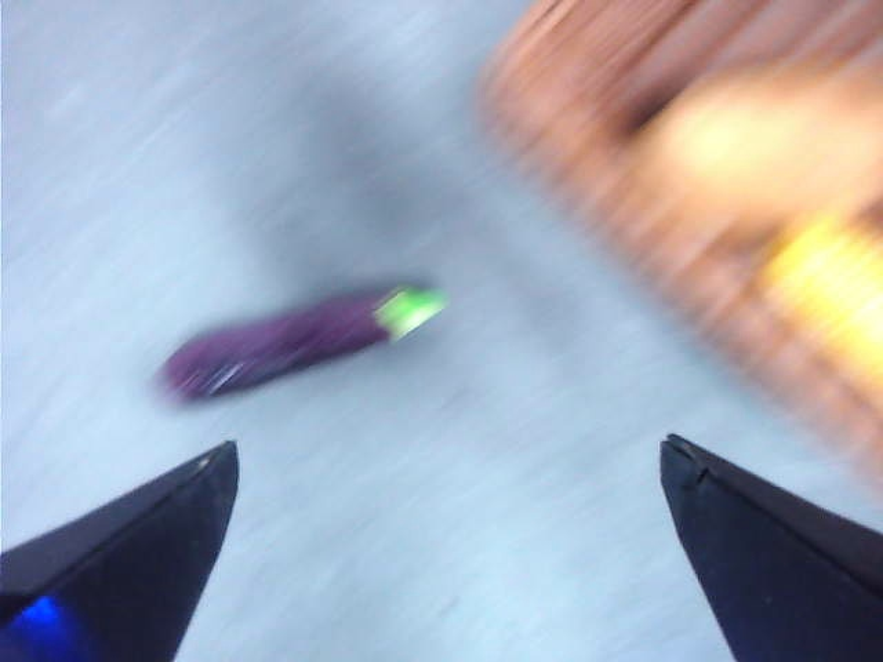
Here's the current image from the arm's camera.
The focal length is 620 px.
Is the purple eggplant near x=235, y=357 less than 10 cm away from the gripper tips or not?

no

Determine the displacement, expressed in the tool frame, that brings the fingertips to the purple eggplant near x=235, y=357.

13.0 cm left, then 7.5 cm down, then 23.2 cm forward

